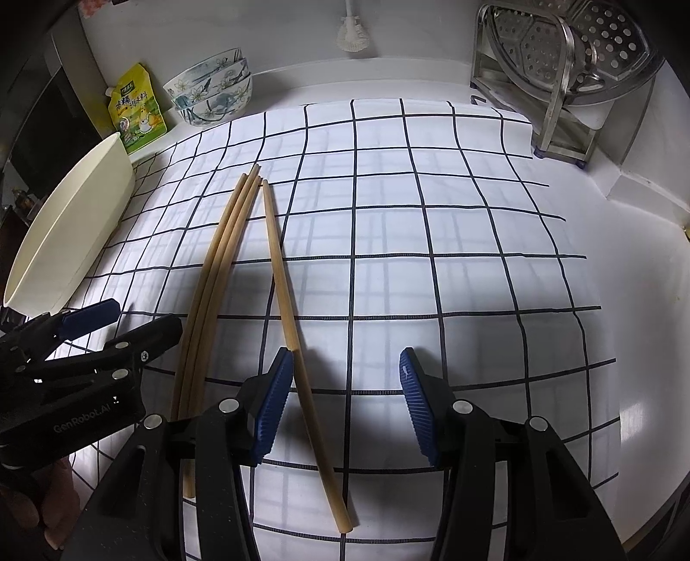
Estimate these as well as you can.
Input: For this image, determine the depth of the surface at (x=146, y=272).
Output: I'd estimate 17.3 centimeters.
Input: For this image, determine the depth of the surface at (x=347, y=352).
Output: I'd estimate 13.1 centimeters.
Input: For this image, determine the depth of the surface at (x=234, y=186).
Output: I'd estimate 20.5 centimeters.
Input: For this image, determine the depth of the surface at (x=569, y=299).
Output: I'd estimate 12.4 centimeters.
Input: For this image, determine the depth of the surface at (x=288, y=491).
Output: I'd estimate 10.0 centimeters.
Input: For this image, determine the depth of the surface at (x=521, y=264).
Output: I'd estimate 13.9 centimeters.
